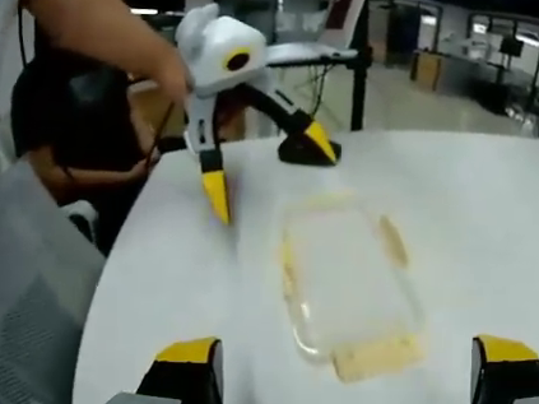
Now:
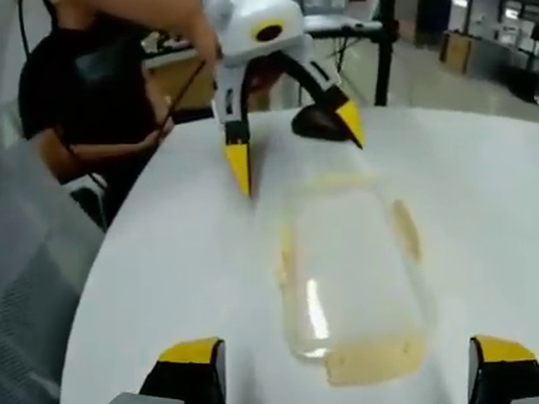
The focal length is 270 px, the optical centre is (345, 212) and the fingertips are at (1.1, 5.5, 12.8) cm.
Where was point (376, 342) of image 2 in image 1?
[376, 339]
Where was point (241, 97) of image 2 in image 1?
[213, 127]
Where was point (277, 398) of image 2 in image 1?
[281, 395]
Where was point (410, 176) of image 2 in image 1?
[392, 194]
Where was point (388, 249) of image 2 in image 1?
[377, 259]
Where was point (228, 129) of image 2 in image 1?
[203, 158]
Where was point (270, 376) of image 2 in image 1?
[272, 376]
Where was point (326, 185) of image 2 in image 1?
[315, 206]
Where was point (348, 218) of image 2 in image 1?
[338, 235]
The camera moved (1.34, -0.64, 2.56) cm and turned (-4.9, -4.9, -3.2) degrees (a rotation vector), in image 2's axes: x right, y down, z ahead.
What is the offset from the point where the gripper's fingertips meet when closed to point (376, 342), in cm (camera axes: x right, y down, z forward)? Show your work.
Match in image 1: (376, 339)
Lens distortion: noticeable, but triangulation still works here
Corrected for the turn = (376, 339) rotated by (4.9, 4.9, 3.2) degrees = (392, 315)
Parallax in y = 315 - 342 = -27 px
Pixels from centre = 315 - 212 = 103 px
Depth = (focal length × move down - pixels from centre × move ahead) / parallax = (270 × (-0.64) - 103 × 2.56) / (-27) = (-172.8 - 263.68) / (-27) = -436.48 / (-27) = 16.2 cm
Right of the camera ≈ 2.0 cm
Down from the camera ≈ 8.5 cm
Offset = (right, down, depth) - fingertips = (2.0, 8.5, 16.2) - (1.1, 5.5, 12.8) = (0.9, 3.0, 3.4) cm
Between the fingers? no
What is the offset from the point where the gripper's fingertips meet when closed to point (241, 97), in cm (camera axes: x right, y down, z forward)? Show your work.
Match in image 1: (213, 127)
Lens distortion: too large to triangulate
Depth by eye ≈ 22.3 cm
Right of the camera ≈ -9.7 cm
Down from the camera ≈ -10.8 cm
Offset = (right, down, depth) - fingertips = (-9.7, -10.8, 22.3) - (1.1, 5.5, 12.8) = (-10.8, -16.3, 9.5) cm
Between the fingers? no
